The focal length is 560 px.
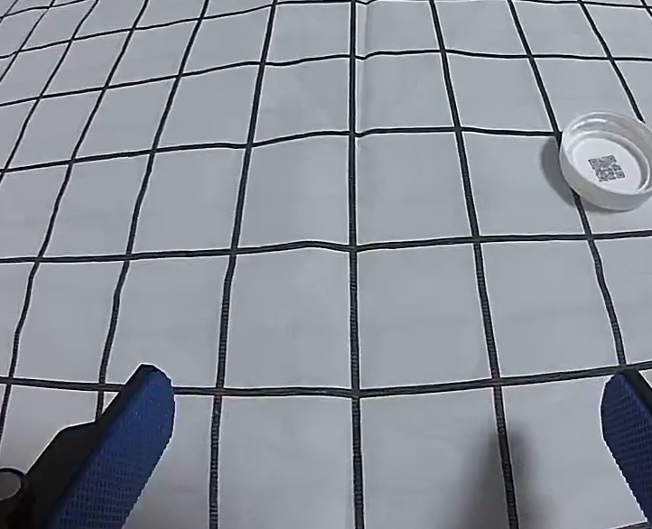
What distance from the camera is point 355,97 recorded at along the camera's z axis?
0.207 metres

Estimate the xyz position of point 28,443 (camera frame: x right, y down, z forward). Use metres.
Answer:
(-0.093, 0.056, 0.148)

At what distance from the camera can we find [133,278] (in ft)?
0.574

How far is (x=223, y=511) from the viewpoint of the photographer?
0.439ft

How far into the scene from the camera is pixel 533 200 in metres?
0.173

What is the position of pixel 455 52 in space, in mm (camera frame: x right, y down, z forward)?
(54, -89, 216)

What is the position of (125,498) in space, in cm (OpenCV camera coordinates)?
(-3.7, 4.2, 8.9)

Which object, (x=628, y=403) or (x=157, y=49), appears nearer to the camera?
(x=628, y=403)

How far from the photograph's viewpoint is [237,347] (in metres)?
0.158

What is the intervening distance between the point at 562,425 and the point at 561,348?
0.076ft

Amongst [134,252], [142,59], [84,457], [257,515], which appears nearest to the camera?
[84,457]

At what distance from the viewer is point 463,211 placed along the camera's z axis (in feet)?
0.571

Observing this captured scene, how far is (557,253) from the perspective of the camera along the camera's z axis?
0.533 feet

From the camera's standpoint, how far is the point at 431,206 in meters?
0.176

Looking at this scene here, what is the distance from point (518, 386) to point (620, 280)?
0.049 metres

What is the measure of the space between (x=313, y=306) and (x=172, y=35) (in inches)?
6.50

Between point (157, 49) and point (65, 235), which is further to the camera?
point (157, 49)

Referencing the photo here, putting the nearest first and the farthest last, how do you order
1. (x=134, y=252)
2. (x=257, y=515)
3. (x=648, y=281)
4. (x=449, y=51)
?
1. (x=257, y=515)
2. (x=648, y=281)
3. (x=134, y=252)
4. (x=449, y=51)

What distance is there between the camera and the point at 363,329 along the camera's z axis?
157mm

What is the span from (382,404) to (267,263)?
0.188 ft

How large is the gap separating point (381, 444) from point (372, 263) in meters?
0.056

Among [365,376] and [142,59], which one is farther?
[142,59]

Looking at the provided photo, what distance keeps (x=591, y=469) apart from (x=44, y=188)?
215mm
